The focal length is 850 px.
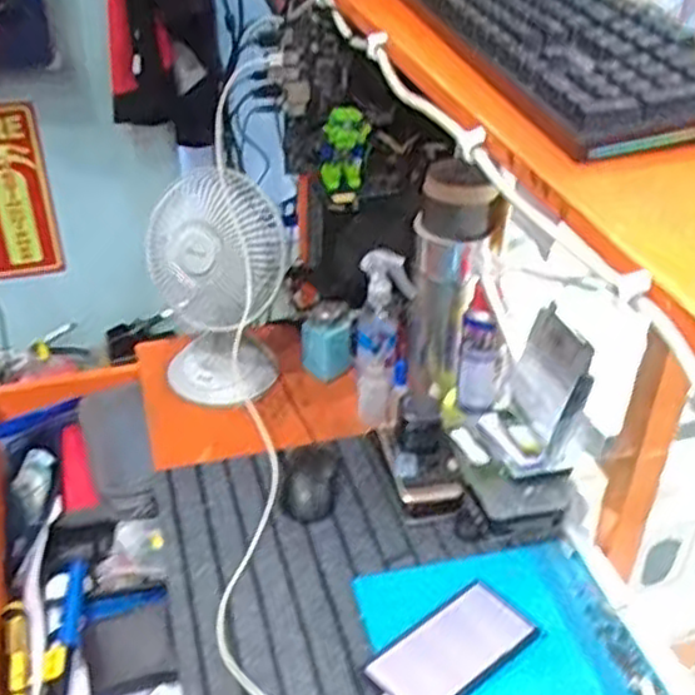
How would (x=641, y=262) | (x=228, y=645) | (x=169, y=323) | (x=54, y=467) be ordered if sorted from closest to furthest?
1. (x=641, y=262)
2. (x=228, y=645)
3. (x=54, y=467)
4. (x=169, y=323)

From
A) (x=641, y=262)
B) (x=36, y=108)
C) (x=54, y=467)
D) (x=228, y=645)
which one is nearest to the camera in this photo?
(x=641, y=262)

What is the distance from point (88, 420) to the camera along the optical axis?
124.3 cm

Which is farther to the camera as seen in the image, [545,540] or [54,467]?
[54,467]

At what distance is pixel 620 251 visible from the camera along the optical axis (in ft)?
1.448

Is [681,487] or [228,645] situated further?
[681,487]

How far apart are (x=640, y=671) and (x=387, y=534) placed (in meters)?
0.288

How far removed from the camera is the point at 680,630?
119.8 centimetres

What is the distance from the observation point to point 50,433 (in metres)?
1.244

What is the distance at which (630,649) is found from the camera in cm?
85.1

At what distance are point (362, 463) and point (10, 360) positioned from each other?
3.529ft

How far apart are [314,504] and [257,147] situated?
0.482 m

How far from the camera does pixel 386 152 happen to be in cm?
112.8

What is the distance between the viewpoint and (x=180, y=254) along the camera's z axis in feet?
3.525

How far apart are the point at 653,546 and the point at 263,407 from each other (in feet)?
1.699

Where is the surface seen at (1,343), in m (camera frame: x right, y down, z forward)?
(-0.755, -0.009, 1.803)

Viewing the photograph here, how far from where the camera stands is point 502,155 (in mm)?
559

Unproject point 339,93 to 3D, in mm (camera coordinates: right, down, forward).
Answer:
(-11, -319, 1090)

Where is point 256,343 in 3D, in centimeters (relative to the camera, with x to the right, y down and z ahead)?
(-13.6, -0.5, 125.7)

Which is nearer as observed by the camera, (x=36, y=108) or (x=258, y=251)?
(x=258, y=251)

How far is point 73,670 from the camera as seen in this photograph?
0.964 metres

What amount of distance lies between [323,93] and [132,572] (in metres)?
0.650

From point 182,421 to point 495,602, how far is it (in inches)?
19.61
